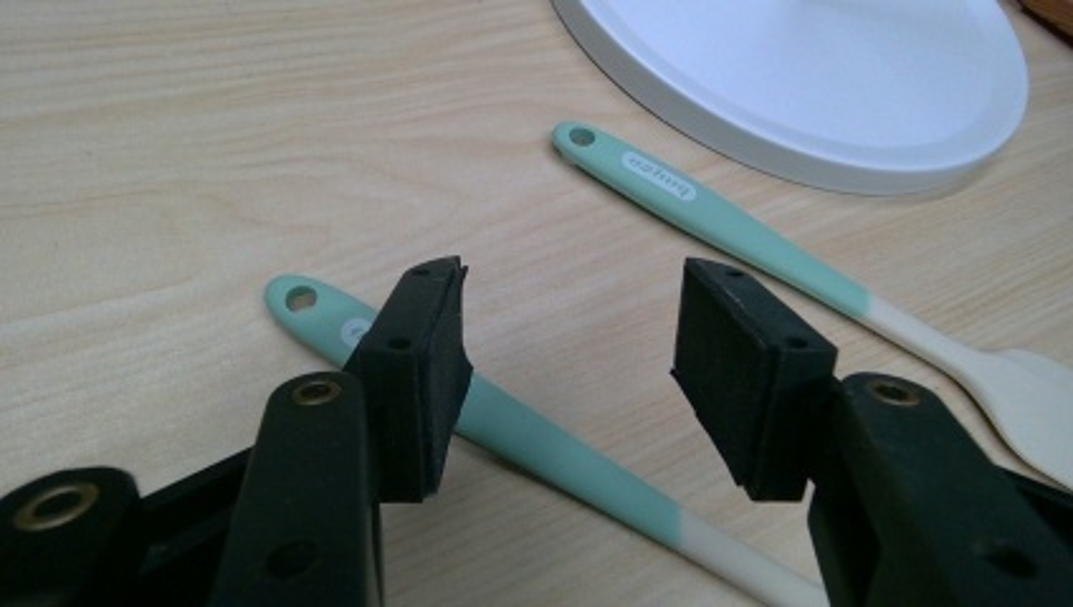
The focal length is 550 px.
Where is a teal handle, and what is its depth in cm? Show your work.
Position in the image: (638, 175)
Edge pixels: (556, 129), (865, 306)
Apparent size = sqrt((865 - 556)**2 + (306 - 129)**2) = 356 px
Actual size ~ 10.5 cm
Distance from the camera = focal length * actual size / apparent size = 550 * 10.5 / 356 = 16.2 cm
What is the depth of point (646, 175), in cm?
16.2
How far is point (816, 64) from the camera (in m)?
0.202
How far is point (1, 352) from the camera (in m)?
0.116
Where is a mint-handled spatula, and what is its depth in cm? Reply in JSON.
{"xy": [1018, 385], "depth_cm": 16.4}
